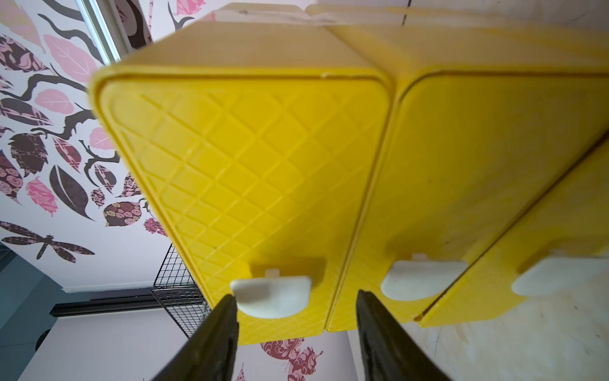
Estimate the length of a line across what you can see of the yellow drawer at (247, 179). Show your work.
Actual size ≈ 8.6 cm
Endpoints: (166, 228), (390, 94)
Size in the image = √((390 − 166)² + (228 − 94)²) = 261 px
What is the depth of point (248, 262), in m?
0.097
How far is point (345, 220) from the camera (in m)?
0.084
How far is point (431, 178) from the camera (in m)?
0.072
